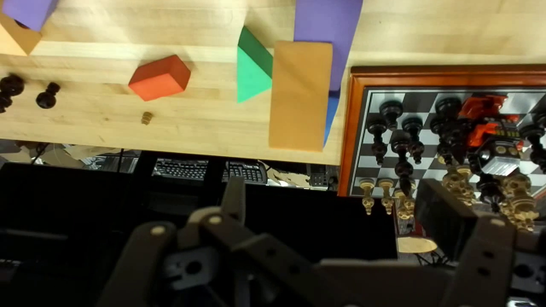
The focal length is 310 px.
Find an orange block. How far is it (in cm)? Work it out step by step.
Pixel: (300, 95)
Opposite edges: (294, 150), (303, 42)
Size in the image = √((303 - 294)² + (150 - 42)²) = 108 px
Actual size ≈ 7.1 cm
Depth = focal length × actual size / size in the image = 310 × 7.1 / 108 = 20.4 cm
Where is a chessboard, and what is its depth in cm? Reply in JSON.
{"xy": [448, 71], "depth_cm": 37.6}
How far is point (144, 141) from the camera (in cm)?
63.9
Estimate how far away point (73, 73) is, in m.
0.48
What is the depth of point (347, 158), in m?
0.56
